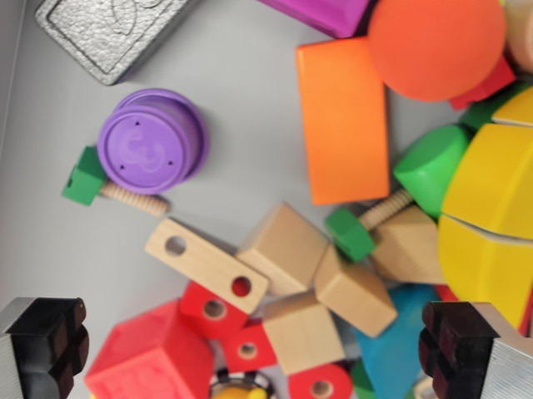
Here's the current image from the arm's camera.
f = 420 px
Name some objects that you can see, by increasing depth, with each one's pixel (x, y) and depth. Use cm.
orange round block: [423, 50]; 18.2 cm
yellow curved block: [490, 189]; 19.8 cm
yellow curved block: [476, 265]; 20.1 cm
silver embossed metal box: [107, 37]; 21.8 cm
purple plastic cup: [154, 140]; 22.6 cm
green block: [426, 169]; 22.8 cm
orange rectangular block: [342, 92]; 23.1 cm
green block: [87, 179]; 23.6 cm
green block: [479, 114]; 23.7 cm
natural wooden block: [352, 292]; 24.7 cm
red cube block: [154, 353]; 24.8 cm
green block: [350, 236]; 24.9 cm
blue block: [391, 362]; 25.5 cm
natural wooden block: [405, 250]; 26.2 cm
natural wooden block: [285, 248]; 26.6 cm
natural wooden block: [171, 243]; 28.1 cm
natural wooden block: [301, 332]; 28.3 cm
red cube block: [211, 316]; 28.6 cm
red cube block: [249, 348]; 30.7 cm

